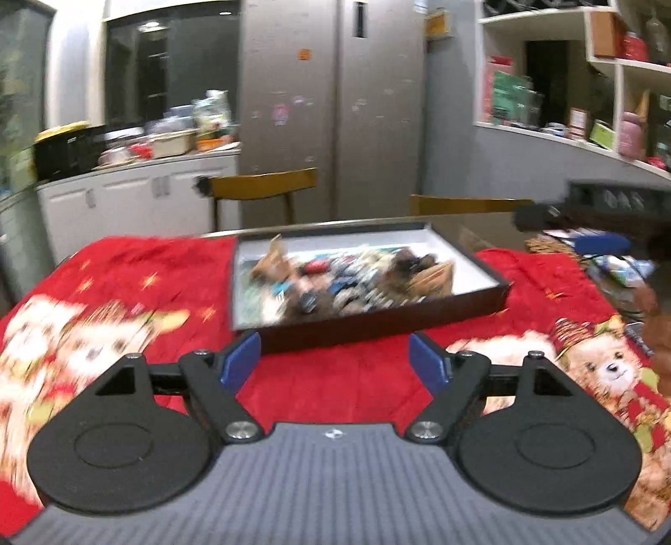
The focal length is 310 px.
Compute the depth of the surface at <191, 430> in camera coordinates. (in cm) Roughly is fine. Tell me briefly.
Roughly 6 centimetres from the viewpoint.
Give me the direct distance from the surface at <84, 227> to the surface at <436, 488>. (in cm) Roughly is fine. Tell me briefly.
Looks like 210 centimetres.
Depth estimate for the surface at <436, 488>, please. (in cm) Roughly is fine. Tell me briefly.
Its depth is about 4 centimetres.
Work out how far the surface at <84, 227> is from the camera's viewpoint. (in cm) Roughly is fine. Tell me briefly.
Close to 144 centimetres.
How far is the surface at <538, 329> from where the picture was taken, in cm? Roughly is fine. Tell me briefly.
Its depth is about 32 centimetres.
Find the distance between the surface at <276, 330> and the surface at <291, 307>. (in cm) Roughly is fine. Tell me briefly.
Straight line: 4 centimetres.
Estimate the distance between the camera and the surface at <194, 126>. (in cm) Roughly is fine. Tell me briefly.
It's roughly 171 centimetres from the lens.
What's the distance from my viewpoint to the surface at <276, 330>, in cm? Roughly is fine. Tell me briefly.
It's roughly 27 centimetres from the lens.
